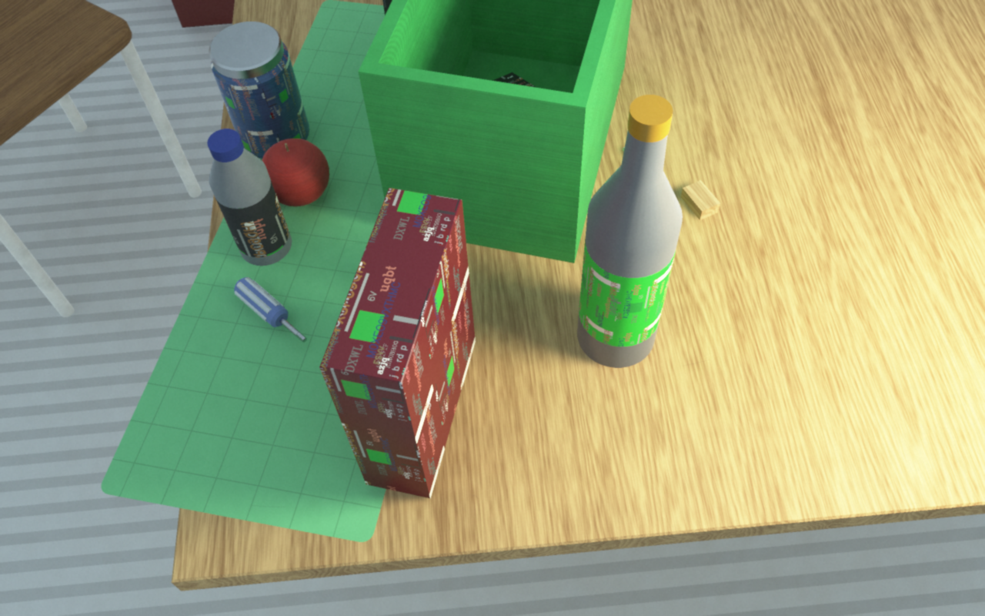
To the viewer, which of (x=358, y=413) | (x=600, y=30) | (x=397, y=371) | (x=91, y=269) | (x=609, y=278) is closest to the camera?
(x=397, y=371)

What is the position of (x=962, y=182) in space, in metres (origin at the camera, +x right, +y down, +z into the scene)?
(0.508, -0.136, 0.969)

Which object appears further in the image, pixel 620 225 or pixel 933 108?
pixel 933 108

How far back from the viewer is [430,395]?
0.714 metres

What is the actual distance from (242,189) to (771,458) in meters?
0.546

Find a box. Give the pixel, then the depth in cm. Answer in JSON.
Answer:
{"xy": [404, 342], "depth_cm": 63.0}

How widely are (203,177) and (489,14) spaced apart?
1.201 m

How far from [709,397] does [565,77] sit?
1.459 ft

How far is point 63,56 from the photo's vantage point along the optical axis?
161.0 cm

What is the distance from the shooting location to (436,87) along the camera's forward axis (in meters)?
0.767

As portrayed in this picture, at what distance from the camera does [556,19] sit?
1.033m

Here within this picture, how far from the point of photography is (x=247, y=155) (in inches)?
33.11

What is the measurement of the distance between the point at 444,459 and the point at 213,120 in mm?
1593

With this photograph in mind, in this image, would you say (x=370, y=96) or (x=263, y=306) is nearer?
(x=370, y=96)

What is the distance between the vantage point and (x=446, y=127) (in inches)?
31.71

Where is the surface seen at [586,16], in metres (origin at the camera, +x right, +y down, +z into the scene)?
(0.107, -0.331, 1.019)

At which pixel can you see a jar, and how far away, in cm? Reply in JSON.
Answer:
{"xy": [258, 85], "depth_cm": 92.4}

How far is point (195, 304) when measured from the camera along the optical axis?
915 mm

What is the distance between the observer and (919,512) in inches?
30.64
